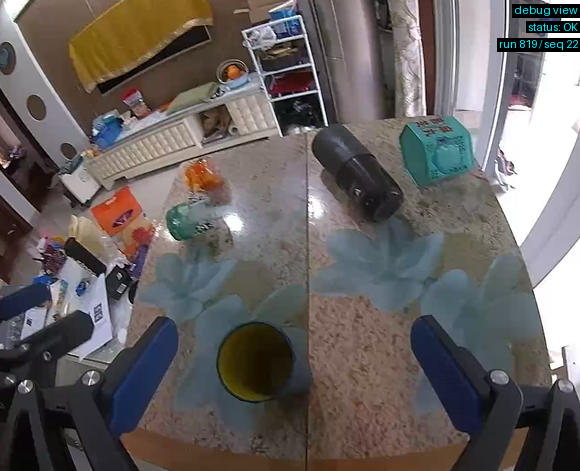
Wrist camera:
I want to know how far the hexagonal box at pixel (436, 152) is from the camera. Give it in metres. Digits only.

0.343

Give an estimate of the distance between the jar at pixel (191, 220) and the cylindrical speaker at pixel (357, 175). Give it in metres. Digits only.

0.273

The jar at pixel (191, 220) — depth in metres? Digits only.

0.445

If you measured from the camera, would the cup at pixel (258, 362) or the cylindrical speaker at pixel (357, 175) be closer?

cup

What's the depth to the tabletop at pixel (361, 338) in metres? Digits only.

0.316

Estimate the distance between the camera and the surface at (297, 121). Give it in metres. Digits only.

1.744

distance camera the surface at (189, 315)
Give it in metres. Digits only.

0.398

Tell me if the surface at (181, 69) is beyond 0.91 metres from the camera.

yes

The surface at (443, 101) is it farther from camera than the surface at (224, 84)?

no

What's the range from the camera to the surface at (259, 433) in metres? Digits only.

0.276

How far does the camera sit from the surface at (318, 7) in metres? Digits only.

1.094

